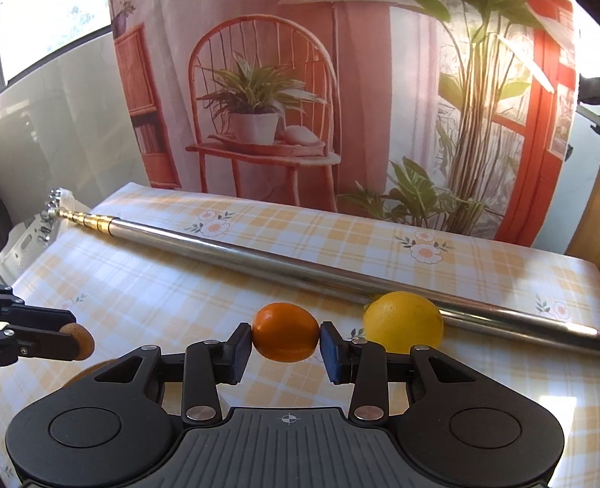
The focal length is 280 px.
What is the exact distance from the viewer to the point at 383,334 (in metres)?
0.187

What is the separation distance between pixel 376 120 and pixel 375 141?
47 mm

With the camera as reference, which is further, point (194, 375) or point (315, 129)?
point (315, 129)

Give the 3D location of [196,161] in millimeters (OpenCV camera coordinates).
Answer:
(-315, -256, 812)

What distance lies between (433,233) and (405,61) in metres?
0.344

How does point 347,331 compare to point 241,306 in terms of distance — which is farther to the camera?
point 241,306

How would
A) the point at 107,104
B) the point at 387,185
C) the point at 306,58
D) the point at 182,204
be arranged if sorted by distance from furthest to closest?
the point at 107,104 → the point at 387,185 → the point at 306,58 → the point at 182,204

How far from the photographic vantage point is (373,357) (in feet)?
0.285

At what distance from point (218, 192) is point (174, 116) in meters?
0.280

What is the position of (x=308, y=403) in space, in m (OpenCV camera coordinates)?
(0.007, 0.115, 0.185)

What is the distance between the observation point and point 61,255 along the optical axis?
349 mm

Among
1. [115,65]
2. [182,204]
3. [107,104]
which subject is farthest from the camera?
[107,104]

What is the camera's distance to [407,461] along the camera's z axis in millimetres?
38

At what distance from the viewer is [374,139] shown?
0.569 m

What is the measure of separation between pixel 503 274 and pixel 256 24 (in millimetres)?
646

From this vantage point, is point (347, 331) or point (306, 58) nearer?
point (347, 331)

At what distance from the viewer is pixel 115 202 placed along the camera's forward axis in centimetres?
46.9

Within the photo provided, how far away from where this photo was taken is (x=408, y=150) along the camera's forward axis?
0.547 metres

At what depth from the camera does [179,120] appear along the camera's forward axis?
733 mm

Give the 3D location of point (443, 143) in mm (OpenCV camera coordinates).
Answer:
(290, -205, 498)

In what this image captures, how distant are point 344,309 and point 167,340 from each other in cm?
16.6

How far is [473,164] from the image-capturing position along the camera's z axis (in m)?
0.487

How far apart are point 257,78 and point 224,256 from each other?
489 millimetres
